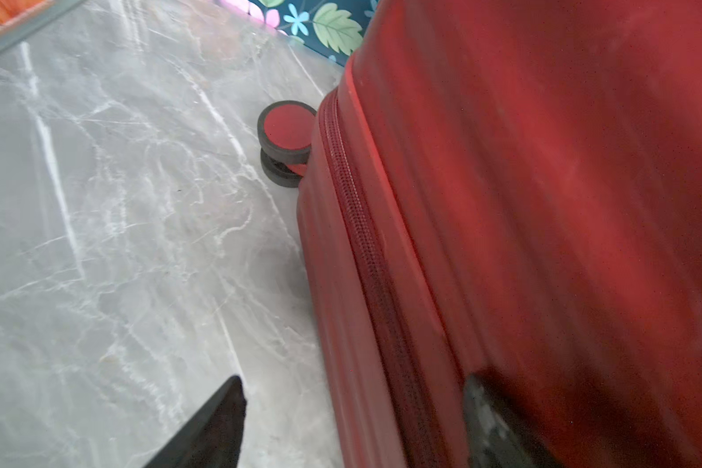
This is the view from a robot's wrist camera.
<question>The zipper seen at [429, 466] on the left side of the tool? Return a boolean.</question>
<answer>False</answer>
